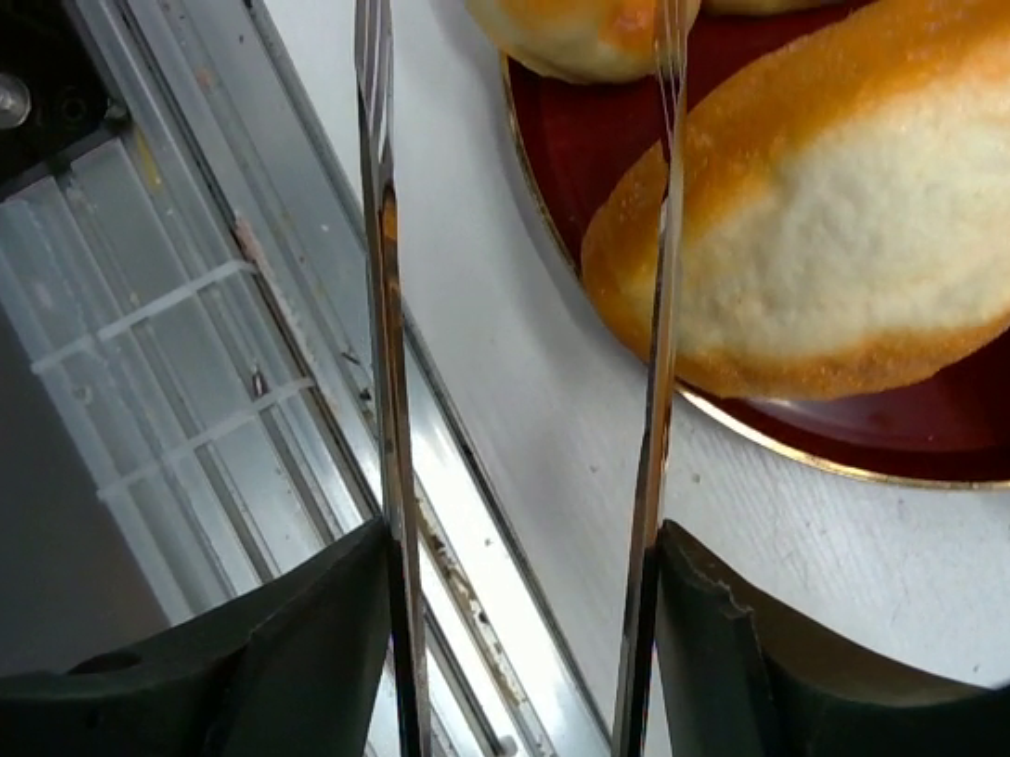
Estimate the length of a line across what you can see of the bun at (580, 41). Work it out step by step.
Physical size ≈ 4.8 cm
Opposite edges: (492, 41), (652, 41)
Size in the image = 652 - 492 = 160 px
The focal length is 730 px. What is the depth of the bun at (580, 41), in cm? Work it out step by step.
Distance = focal length * physical size / size in the image = 730 * 4.8 / 160 = 21.9 cm
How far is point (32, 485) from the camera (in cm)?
28.4
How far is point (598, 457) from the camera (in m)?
0.27
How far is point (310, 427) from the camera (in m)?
0.28
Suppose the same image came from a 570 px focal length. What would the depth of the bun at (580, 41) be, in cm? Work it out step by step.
Distance = focal length * physical size / size in the image = 570 * 4.8 / 160 = 17.1 cm
